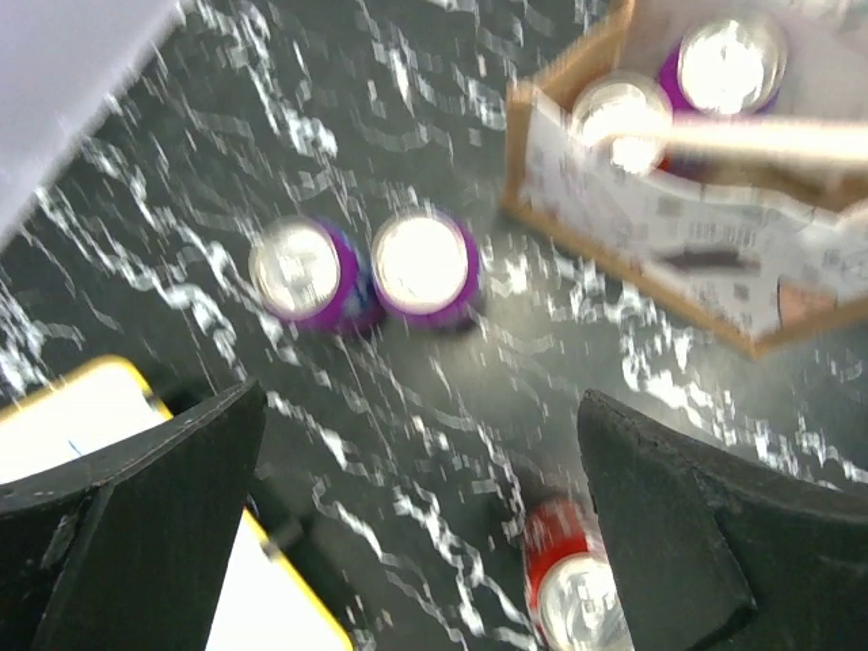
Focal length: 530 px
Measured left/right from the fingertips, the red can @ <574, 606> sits 8 centimetres right.
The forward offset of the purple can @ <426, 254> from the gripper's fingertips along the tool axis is 14 centimetres.
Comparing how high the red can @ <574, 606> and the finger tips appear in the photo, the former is lower.
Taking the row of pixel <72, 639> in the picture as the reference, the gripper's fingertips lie above it.
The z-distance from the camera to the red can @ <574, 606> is 27 centimetres.
